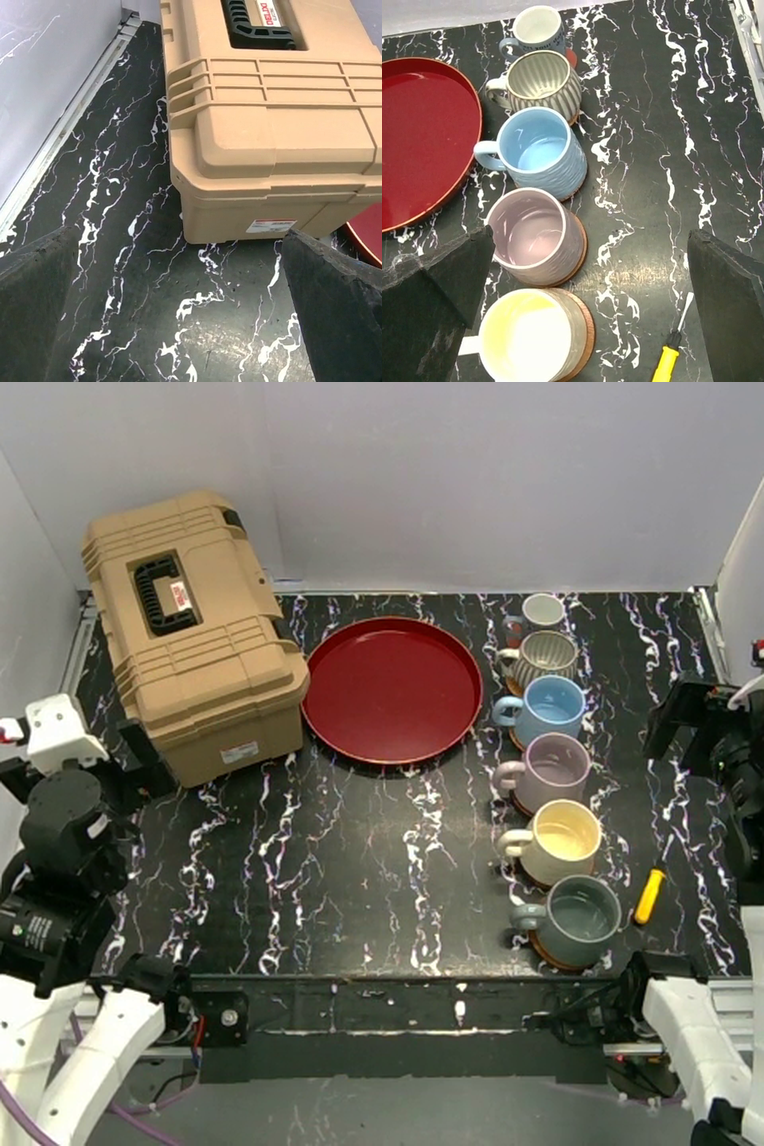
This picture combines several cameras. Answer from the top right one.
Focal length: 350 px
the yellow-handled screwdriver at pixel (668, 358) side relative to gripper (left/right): right
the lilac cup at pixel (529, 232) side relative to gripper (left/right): left
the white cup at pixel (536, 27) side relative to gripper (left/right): left
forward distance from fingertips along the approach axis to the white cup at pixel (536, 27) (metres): 0.404
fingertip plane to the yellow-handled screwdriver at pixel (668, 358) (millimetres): 22
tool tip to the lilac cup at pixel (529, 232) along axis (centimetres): 16.4
